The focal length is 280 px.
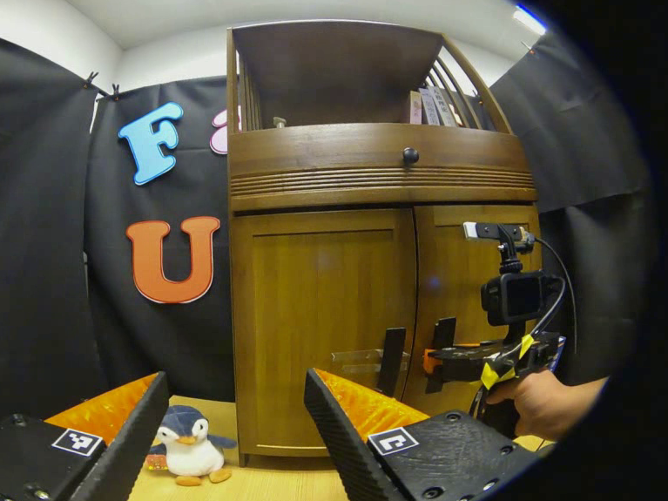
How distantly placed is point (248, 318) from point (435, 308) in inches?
11.56

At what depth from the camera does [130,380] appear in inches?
26.08

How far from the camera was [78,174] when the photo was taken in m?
0.577

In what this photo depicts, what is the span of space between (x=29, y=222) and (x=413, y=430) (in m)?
0.889

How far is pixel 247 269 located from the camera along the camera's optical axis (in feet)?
1.271

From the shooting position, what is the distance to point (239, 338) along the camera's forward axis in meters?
0.388

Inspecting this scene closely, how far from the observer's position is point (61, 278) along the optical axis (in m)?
0.492

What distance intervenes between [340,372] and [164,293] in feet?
2.045

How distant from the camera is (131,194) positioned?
722 millimetres

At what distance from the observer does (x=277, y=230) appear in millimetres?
390

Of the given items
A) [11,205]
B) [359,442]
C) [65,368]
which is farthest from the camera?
[65,368]

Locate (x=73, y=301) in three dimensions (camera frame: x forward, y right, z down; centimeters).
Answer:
(52.2, -72.6, 17.7)

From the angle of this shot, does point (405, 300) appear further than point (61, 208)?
No

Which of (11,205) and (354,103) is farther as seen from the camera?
(354,103)

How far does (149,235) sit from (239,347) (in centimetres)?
59.0

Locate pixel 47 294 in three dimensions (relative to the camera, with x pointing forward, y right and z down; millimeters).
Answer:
(435, -744, 144)

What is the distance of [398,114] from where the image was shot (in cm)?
81.2

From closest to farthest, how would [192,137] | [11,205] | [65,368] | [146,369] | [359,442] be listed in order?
1. [359,442]
2. [11,205]
3. [65,368]
4. [146,369]
5. [192,137]

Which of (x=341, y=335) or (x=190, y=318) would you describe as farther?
(x=190, y=318)

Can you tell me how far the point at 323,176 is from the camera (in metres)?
0.397

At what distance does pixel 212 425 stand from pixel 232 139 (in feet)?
2.565

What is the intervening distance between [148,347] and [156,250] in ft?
1.205

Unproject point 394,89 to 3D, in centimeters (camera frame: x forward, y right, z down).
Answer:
(76.6, 24.7, -58.3)
